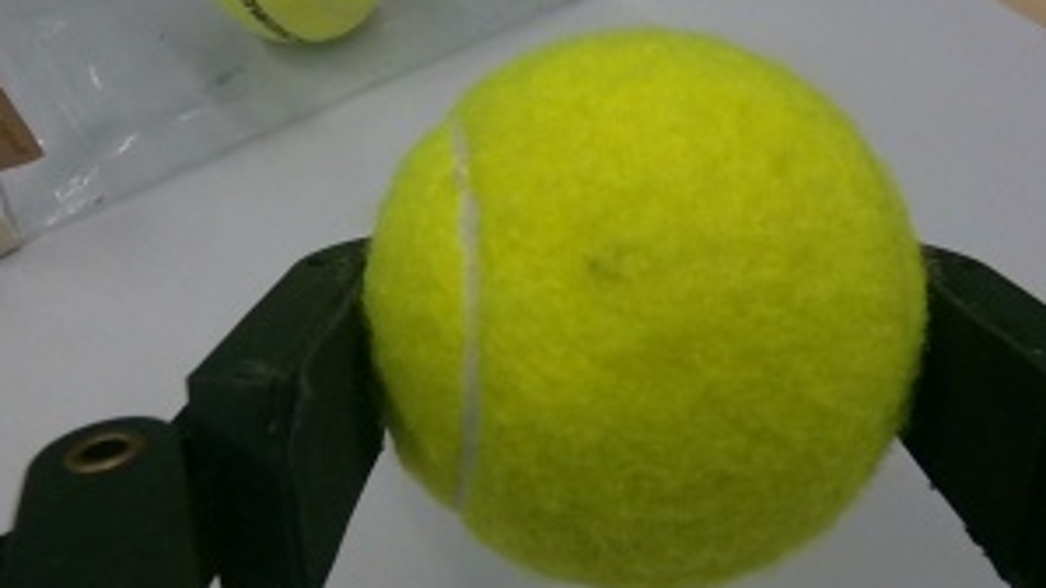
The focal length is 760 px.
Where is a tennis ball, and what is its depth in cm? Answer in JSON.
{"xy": [645, 274], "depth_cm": 6.9}
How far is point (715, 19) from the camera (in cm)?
30.0
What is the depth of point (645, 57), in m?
0.079
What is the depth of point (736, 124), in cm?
7.4
